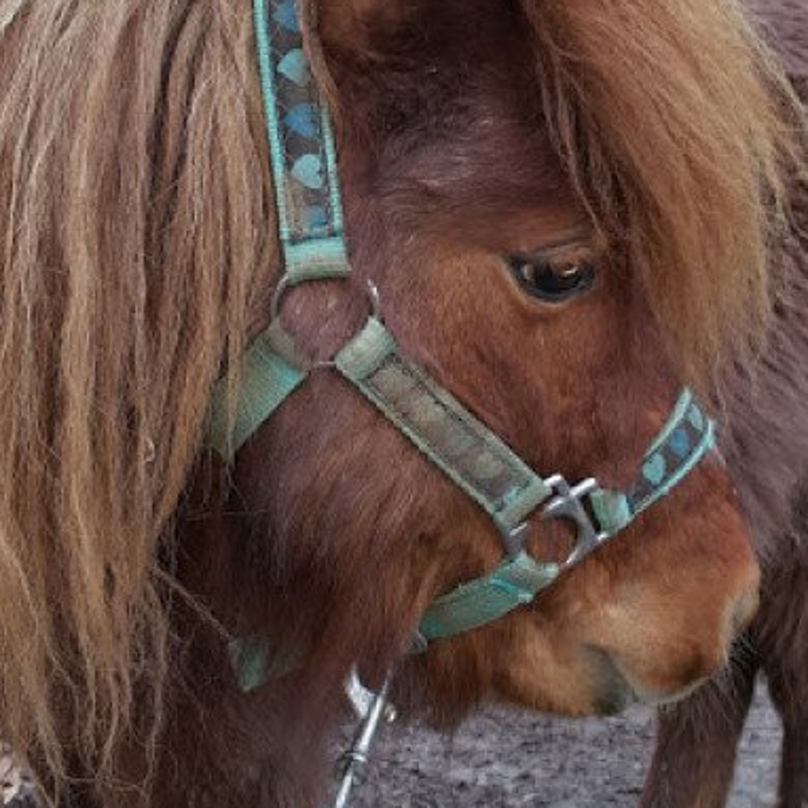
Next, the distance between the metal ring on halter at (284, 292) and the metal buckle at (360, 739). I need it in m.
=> 0.274m
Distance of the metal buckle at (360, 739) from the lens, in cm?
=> 106.3cm
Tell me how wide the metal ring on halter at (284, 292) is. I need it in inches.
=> 1.8in
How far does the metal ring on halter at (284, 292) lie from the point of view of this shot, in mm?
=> 890mm
